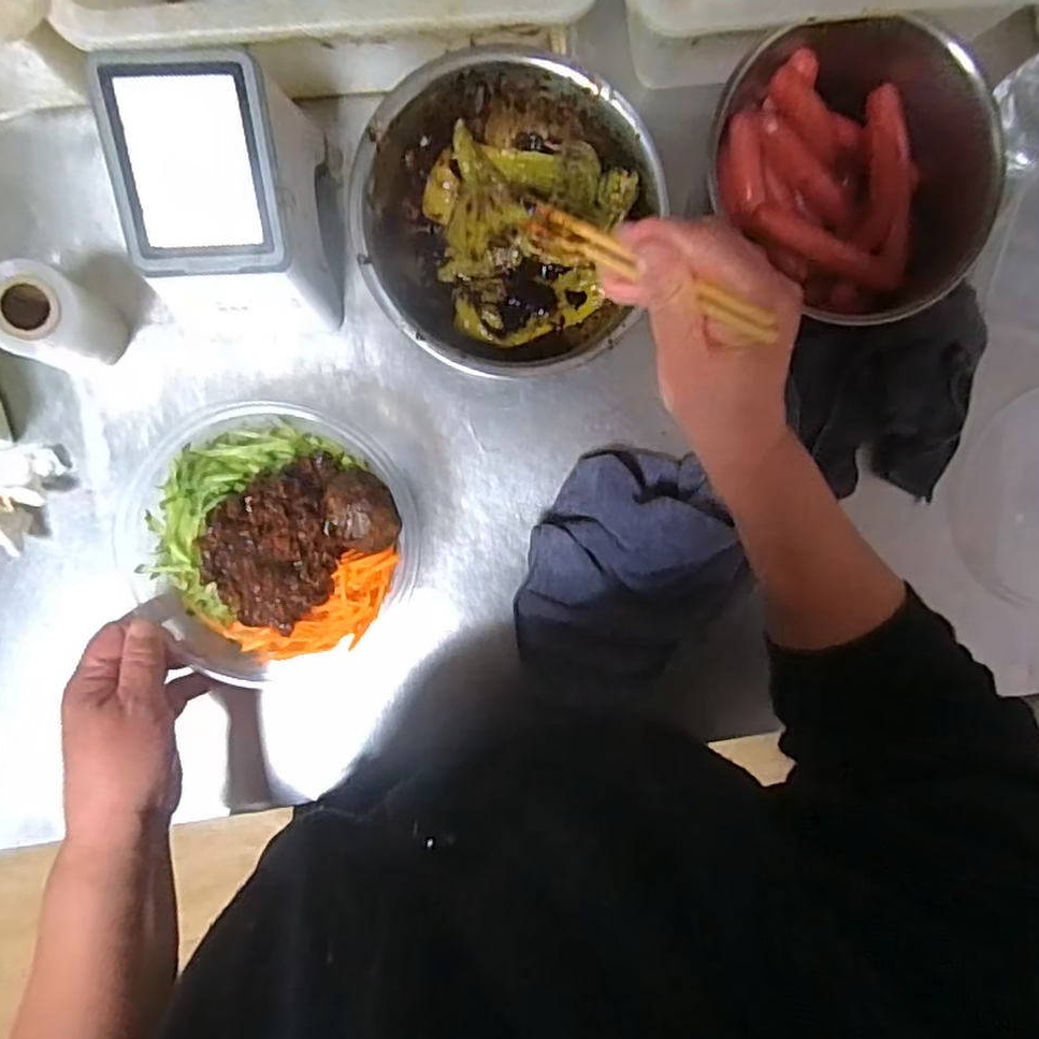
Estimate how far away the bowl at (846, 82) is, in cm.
42.3
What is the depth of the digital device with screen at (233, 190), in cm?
40.0
